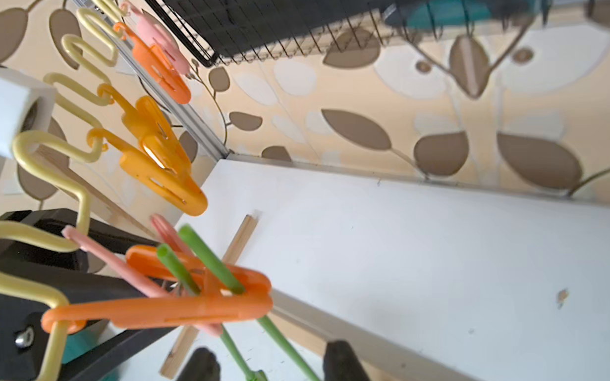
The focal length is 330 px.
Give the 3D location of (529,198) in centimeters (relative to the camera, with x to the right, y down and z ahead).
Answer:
(25.8, 0.7, 42.4)

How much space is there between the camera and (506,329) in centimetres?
35.8

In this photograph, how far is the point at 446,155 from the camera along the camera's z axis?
0.448 meters

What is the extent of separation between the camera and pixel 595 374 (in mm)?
314

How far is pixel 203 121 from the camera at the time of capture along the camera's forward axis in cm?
75.3

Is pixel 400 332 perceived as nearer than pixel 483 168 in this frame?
Yes

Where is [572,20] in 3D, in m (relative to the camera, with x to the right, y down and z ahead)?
(0.197, -0.120, 0.271)

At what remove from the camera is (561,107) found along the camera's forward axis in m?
0.330

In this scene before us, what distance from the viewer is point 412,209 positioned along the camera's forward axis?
0.481 meters

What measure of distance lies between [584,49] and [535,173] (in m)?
0.153

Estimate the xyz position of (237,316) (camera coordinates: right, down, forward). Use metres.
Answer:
(-0.025, 0.043, 0.122)

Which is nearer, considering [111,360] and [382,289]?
[111,360]

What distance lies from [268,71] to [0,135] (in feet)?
1.323

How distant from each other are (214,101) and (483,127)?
18.32 inches

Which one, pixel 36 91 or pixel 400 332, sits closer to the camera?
pixel 36 91

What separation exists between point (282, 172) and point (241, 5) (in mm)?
502

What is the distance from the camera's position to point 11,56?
496mm

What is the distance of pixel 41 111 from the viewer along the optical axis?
12.8 centimetres

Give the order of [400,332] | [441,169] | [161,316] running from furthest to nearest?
[441,169], [400,332], [161,316]

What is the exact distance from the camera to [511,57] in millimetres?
313

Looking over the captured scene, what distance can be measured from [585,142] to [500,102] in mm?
82

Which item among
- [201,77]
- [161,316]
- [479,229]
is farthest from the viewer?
[201,77]

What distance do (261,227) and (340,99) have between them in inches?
10.25
